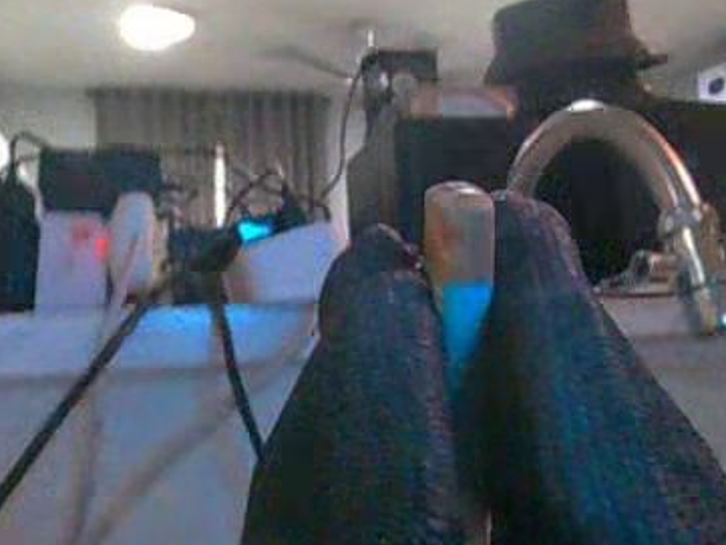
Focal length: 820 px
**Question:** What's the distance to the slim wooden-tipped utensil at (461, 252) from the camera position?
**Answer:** 8.3 centimeters

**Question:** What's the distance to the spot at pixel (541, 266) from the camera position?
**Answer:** 8.4 centimeters

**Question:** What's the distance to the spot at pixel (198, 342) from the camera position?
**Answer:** 47.3 centimeters

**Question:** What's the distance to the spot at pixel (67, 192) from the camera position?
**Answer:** 52.0 centimeters

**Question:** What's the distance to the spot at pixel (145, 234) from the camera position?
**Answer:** 49.0 centimeters

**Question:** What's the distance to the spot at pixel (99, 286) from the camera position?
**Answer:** 51.5 centimeters

